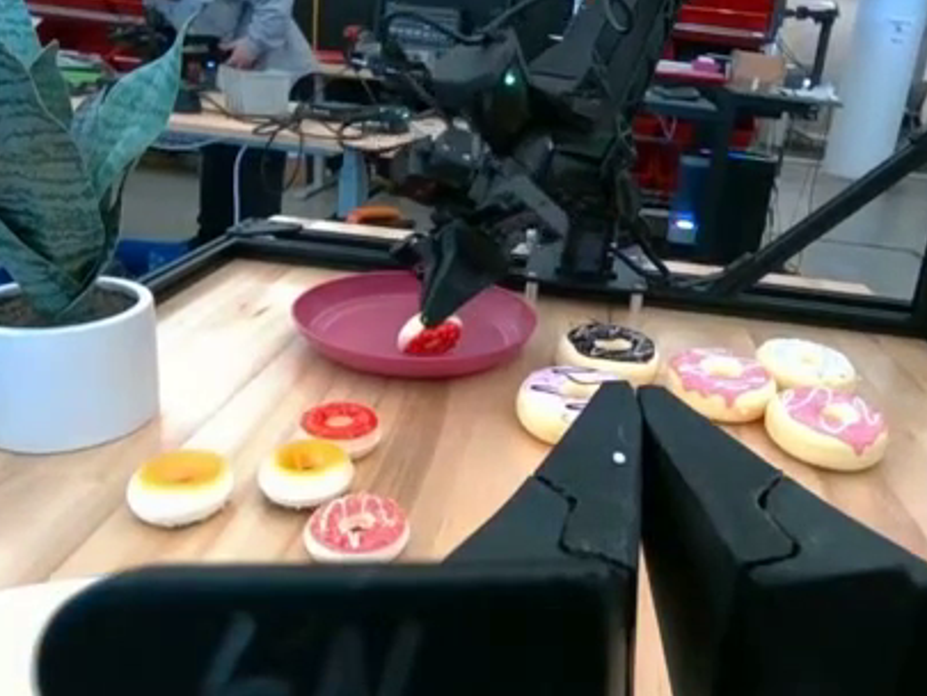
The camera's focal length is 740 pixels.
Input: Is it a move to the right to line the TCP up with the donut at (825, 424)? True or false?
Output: True
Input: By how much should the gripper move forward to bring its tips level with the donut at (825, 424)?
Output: ~0.34 m
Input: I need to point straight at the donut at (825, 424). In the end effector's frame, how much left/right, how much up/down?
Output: 0.16 m right, then 0.19 m down
